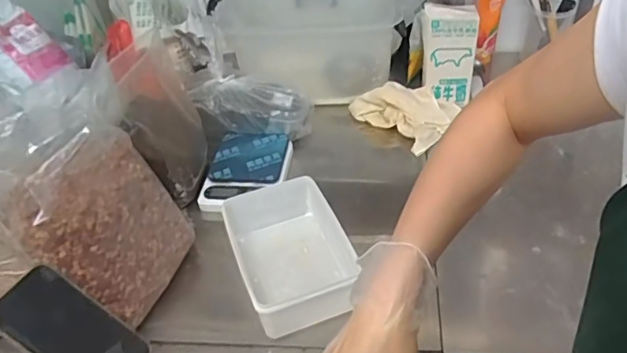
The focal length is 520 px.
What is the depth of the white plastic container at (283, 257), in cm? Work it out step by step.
Endpoints: (268, 186), (320, 323)
True size ≈ 21.0 cm
Size in the image = sqrt((320 - 268)^2 + (323 - 186)^2) = 147 px
Depth = focal length * true size / size in the image = 520 * 21.0 / 147 = 74.3 cm
